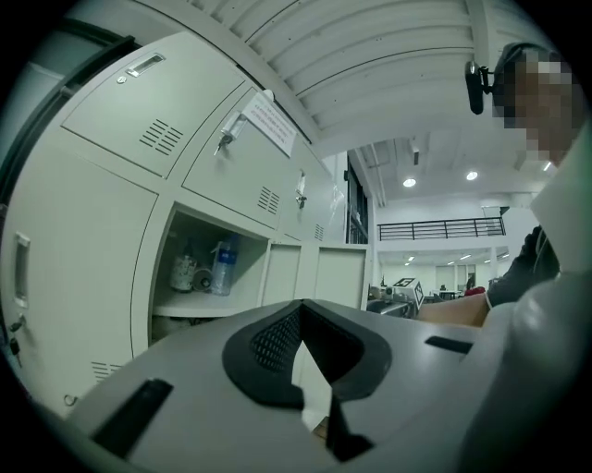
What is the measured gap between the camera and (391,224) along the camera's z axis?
5814 millimetres

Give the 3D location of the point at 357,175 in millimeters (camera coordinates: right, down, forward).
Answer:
(2233, -2102, 4744)

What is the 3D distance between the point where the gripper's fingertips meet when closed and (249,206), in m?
0.28

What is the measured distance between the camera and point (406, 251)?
5336mm

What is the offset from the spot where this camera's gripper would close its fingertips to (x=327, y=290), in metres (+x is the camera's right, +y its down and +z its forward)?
(0.059, 0.073, 0.177)

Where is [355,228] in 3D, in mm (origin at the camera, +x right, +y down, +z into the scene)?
(1724, -118, 3943)

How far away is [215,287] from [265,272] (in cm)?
23.5

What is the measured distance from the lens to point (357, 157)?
3.93m

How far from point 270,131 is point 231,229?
338mm

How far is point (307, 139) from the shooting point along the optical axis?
144.5cm

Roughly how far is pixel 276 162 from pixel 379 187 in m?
6.31

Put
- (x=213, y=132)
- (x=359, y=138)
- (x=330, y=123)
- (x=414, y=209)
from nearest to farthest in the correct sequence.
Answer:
(x=213, y=132)
(x=359, y=138)
(x=330, y=123)
(x=414, y=209)

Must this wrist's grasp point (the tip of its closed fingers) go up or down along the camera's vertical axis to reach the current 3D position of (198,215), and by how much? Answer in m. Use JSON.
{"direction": "up", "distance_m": 0.088}

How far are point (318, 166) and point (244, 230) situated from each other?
50.3cm

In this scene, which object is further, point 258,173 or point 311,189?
point 311,189

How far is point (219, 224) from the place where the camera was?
0.29 metres

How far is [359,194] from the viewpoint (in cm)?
516.3

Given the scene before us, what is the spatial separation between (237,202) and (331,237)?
1.718ft

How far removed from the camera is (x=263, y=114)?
1.206ft

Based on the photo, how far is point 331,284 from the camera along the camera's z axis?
11.37 inches

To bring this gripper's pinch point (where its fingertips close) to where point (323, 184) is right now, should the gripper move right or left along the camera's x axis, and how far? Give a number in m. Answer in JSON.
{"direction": "right", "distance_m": 0.122}

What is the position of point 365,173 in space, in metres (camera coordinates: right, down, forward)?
(2.486, -2.156, 4.554)

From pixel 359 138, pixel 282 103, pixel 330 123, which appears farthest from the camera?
pixel 330 123

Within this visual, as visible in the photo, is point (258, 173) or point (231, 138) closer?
point (231, 138)

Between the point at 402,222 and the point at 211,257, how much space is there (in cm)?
721.5

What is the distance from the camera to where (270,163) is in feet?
1.30

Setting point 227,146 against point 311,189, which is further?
point 311,189
